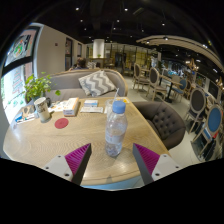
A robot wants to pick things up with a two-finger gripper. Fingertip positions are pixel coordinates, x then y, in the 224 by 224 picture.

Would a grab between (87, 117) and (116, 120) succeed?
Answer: No

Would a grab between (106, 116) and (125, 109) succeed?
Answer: Yes

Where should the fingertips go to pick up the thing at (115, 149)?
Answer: [[105, 113], [129, 116]]

